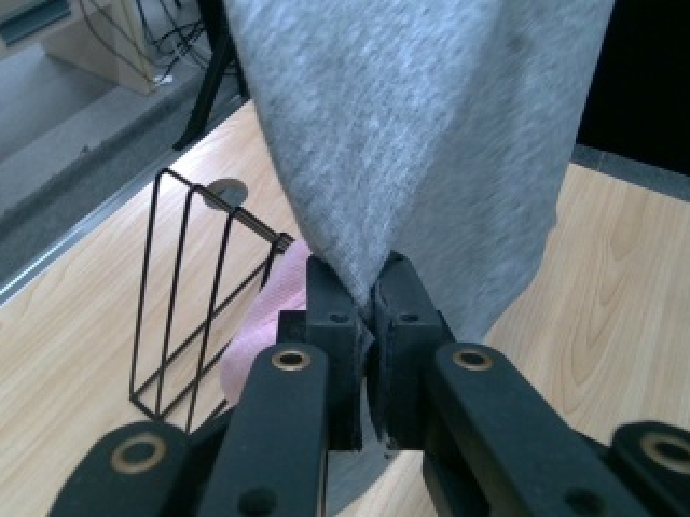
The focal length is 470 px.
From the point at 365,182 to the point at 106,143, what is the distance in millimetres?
1570

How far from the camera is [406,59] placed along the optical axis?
0.323 ft

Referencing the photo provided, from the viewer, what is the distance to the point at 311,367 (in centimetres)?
7.0

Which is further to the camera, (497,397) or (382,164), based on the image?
(382,164)

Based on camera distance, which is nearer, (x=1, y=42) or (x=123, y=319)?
(x=123, y=319)

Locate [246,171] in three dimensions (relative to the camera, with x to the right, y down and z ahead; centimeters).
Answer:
(-11.3, -10.0, 52.7)

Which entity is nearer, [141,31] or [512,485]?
[512,485]

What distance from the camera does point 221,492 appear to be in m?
0.047

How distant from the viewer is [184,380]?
0.374 m

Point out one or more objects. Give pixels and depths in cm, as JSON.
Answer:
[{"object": "fabric", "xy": [410, 138], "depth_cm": 9.9}]

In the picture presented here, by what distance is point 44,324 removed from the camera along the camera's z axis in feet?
1.304

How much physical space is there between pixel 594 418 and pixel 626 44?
106.8 cm

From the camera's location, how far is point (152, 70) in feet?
5.220

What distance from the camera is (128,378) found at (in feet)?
1.222

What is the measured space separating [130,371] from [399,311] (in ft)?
1.131

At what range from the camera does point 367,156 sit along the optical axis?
96 millimetres

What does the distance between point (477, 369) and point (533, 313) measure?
15.08 inches

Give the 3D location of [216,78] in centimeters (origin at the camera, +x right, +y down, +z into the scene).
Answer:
(-38.4, -53.8, 136.8)
